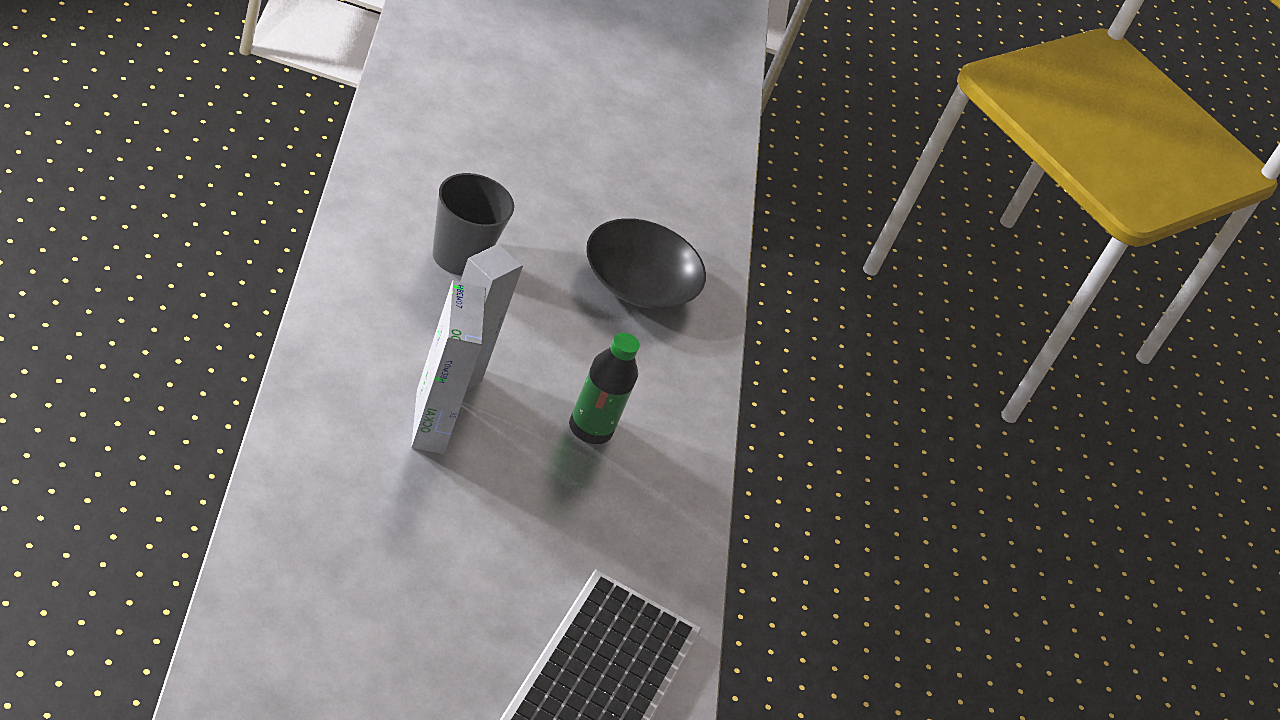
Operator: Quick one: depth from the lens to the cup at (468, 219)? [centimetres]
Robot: 242 cm
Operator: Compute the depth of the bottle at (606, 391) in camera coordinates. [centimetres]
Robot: 221 cm
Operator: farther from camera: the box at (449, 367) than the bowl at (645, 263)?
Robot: no
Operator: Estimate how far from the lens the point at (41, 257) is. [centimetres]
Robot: 304 cm
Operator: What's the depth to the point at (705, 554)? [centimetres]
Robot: 220 cm
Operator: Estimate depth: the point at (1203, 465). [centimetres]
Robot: 351 cm
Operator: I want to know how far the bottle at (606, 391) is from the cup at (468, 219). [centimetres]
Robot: 34 cm
